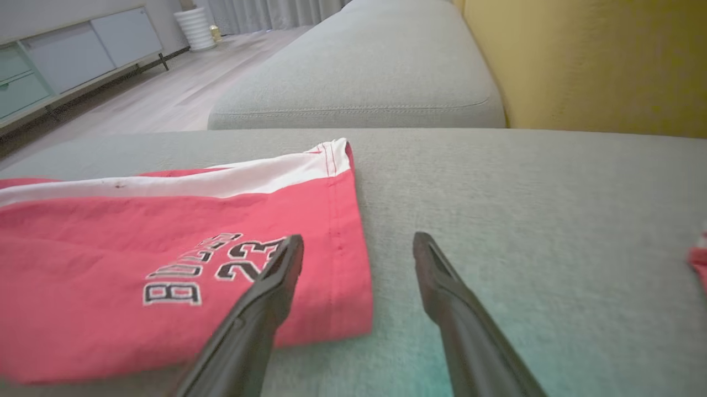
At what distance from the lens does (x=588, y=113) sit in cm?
33.5

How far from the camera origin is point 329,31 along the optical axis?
0.751 m

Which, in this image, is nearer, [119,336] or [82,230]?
[119,336]

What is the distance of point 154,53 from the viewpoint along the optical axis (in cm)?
220.0

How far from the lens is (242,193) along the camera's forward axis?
0.198m

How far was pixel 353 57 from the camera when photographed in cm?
53.6

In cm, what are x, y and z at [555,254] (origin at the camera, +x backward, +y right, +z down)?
(-14.6, 11.0, 1.9)

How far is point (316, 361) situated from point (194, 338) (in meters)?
0.052

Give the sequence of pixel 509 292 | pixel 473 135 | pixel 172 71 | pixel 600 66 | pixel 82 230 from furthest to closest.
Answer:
pixel 172 71, pixel 600 66, pixel 473 135, pixel 82 230, pixel 509 292

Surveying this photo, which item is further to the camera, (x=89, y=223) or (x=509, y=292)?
(x=89, y=223)

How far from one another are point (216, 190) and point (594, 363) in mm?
233

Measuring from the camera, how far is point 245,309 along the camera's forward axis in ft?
0.244

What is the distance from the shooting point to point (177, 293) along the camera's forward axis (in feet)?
0.396

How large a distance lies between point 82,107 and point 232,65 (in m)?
1.123

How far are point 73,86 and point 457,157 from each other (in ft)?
8.414

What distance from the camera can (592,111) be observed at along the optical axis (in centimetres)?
33.2

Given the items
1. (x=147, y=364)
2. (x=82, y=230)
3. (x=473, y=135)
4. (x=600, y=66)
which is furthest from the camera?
(x=600, y=66)

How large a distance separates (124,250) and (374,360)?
157 millimetres

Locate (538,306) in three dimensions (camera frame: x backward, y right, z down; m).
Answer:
(-0.126, 0.087, 0.041)

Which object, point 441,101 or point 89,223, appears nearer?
point 89,223

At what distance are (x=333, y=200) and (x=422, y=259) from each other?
0.087m

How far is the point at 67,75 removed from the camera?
1.648 m

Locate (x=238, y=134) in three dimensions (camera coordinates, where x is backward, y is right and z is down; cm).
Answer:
(-33.1, -14.0, -10.6)
